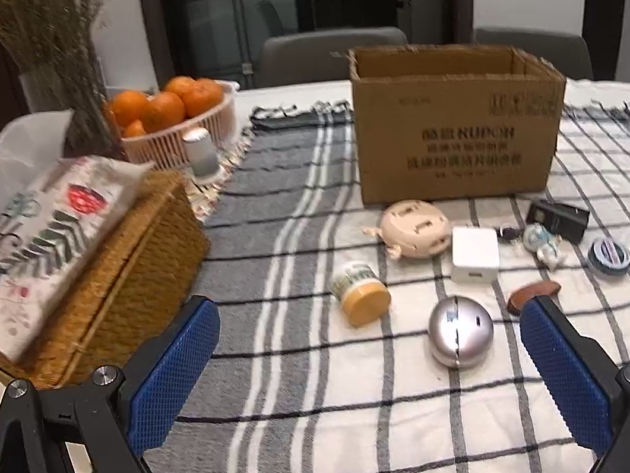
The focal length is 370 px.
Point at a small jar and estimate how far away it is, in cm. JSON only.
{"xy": [361, 293], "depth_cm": 27.5}
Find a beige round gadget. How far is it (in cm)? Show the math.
Position in the image: (414, 229)
Edges: (389, 207), (436, 254)
Size in the image = sqrt((436 - 389)^2 + (254 - 207)^2) = 66 px
Real size ≈ 6.6 cm
Distance = focal length * real size / size in the image = 370 * 6.6 / 66 = 37.0 cm
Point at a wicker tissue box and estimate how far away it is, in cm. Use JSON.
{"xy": [130, 290], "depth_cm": 23.4}
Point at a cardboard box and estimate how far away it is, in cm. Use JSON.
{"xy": [450, 122], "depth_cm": 36.0}
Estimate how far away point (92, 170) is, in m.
0.25
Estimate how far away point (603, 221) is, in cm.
37.4
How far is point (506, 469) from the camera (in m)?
0.18
